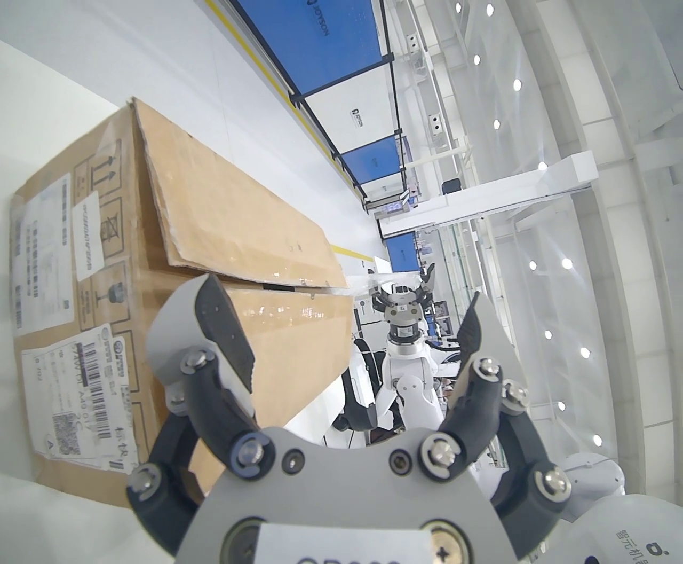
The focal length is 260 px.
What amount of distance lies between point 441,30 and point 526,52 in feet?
6.845

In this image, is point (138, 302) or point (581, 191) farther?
point (581, 191)

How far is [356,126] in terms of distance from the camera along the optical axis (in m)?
3.279

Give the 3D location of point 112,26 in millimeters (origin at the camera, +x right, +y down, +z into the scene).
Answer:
(-932, -1014, 879)

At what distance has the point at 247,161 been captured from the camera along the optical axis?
170.0cm

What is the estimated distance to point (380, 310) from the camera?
1.645 feet

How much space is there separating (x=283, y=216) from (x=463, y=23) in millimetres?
7704

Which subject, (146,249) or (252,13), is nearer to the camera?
(146,249)

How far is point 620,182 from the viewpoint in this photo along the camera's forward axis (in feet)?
12.349

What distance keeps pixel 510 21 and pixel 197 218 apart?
7.010m

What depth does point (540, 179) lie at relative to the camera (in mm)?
4715

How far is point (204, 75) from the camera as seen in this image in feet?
4.580

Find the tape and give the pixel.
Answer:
(366,280)

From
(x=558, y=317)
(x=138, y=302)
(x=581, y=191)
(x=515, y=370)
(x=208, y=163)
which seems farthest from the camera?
(x=558, y=317)

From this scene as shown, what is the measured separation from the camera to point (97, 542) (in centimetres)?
18.8

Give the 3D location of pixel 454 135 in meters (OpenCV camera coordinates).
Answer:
(2.409, -3.293, 5.594)

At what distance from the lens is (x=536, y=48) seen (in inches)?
161.75

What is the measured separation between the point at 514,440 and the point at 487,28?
7.423 metres
